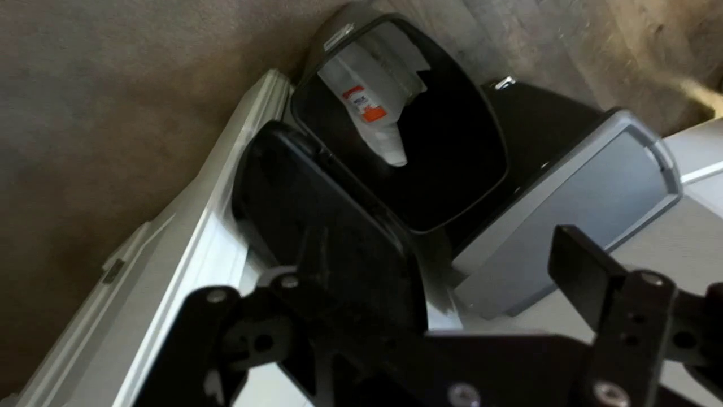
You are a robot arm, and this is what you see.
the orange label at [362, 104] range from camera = 1012 mm
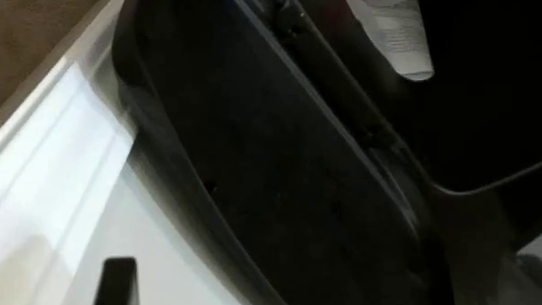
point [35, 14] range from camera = 1212 mm
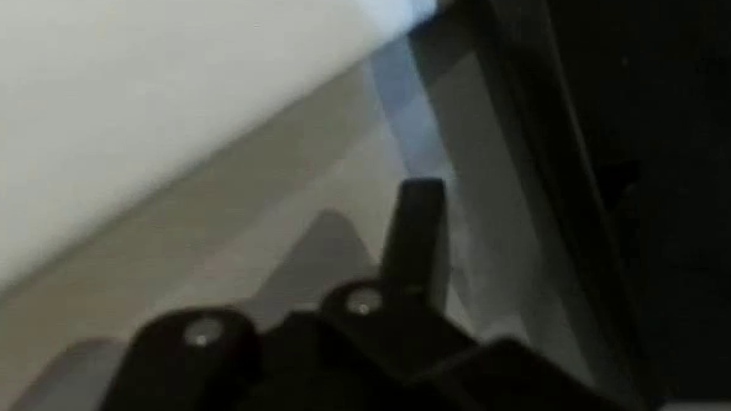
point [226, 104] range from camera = 149 mm
